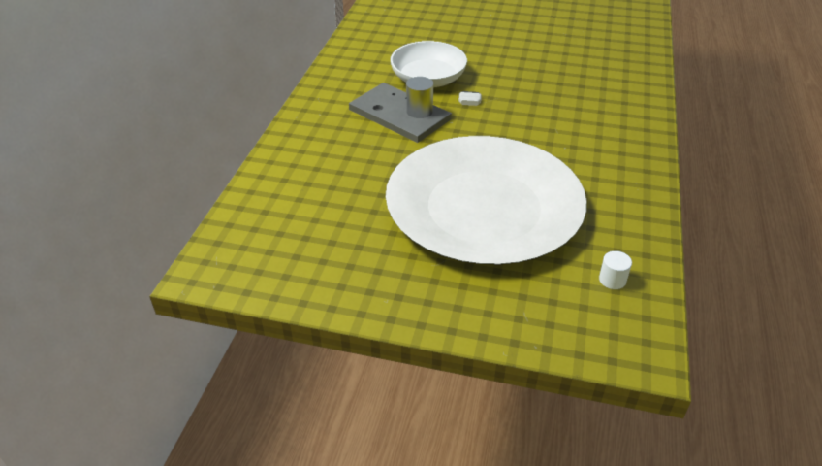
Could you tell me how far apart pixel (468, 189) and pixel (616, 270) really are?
Roughly 20.2 centimeters.
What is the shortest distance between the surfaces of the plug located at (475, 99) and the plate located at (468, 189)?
Roughly 10.1 centimeters.
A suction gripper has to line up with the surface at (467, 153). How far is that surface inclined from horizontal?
Roughly 22 deg.
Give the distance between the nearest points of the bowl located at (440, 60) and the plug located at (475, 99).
Roughly 2.0 centimeters.
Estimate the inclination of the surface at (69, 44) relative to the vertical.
Roughly 0 deg.
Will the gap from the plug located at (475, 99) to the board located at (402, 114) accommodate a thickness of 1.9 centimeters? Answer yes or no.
Yes.
